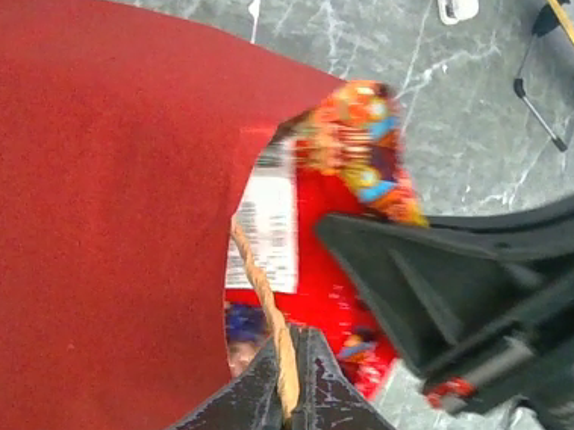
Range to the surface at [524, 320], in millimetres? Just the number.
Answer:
215
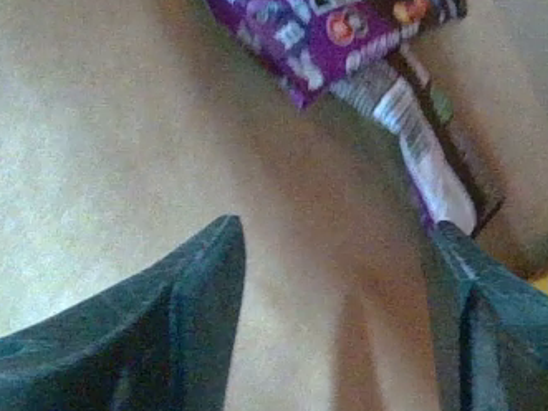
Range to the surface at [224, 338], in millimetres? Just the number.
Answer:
131
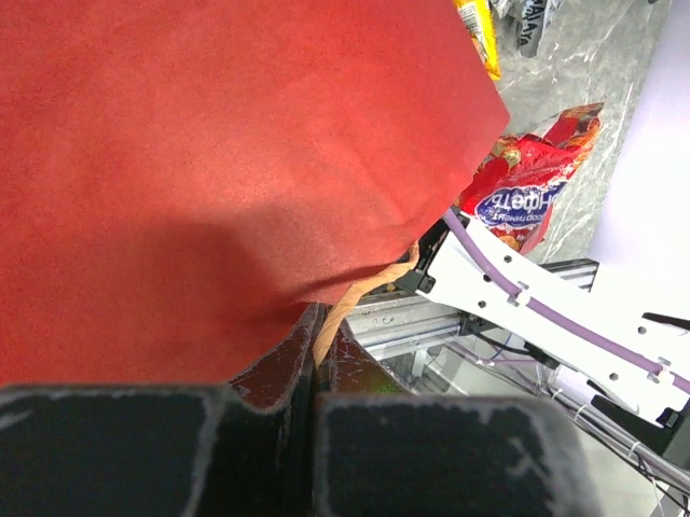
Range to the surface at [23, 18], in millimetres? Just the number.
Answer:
120
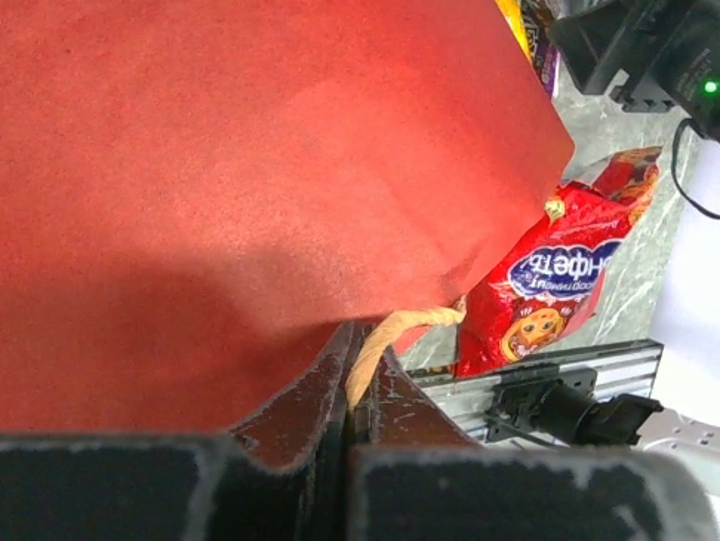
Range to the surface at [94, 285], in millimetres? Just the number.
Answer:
138
